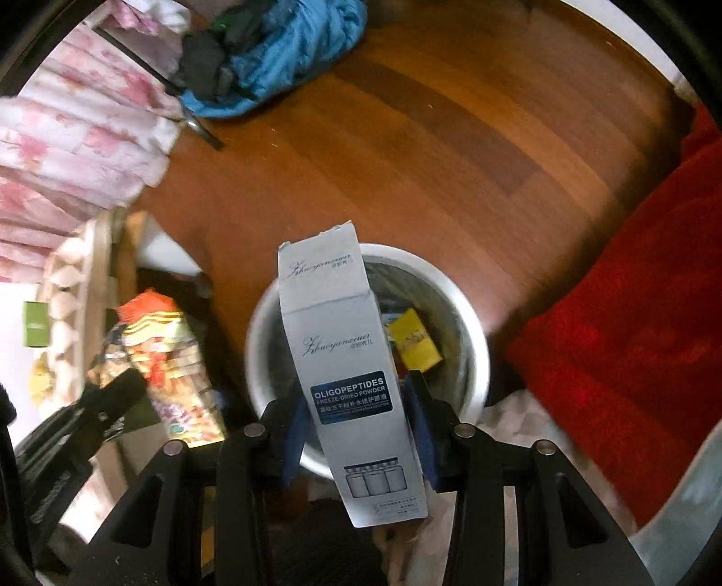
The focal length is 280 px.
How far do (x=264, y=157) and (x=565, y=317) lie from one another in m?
0.756

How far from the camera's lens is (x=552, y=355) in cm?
24.0

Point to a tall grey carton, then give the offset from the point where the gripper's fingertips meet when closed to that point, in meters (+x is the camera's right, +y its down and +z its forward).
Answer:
(348, 361), offset (-0.005, -0.017, -0.033)

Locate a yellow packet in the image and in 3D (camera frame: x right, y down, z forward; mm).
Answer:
(413, 341), at (81, 52, 409)

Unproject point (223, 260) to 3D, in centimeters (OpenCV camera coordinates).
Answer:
(-35.3, -11.9, 65.8)

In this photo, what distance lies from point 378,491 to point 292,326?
0.244 feet

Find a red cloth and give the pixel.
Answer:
(632, 325)

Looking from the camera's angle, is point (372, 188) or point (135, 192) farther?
point (135, 192)

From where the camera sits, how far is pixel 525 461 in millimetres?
62

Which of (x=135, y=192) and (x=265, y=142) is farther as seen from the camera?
(x=135, y=192)

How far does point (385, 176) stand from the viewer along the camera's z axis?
54.9cm

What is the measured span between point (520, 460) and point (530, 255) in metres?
0.506

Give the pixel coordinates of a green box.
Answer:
(35,323)

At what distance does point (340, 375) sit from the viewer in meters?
0.096

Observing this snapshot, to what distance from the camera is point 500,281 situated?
0.474 meters

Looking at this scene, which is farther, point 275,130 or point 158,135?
point 158,135

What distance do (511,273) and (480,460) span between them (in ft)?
1.613

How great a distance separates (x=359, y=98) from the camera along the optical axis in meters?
0.579

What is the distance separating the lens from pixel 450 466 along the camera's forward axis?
65mm

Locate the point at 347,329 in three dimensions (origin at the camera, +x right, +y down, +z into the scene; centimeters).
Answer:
(-0.4, 0.8, 9.6)

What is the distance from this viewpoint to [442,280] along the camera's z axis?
238mm

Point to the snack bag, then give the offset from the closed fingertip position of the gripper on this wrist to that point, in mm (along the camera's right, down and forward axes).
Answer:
(167, 361), offset (-90, -11, -24)
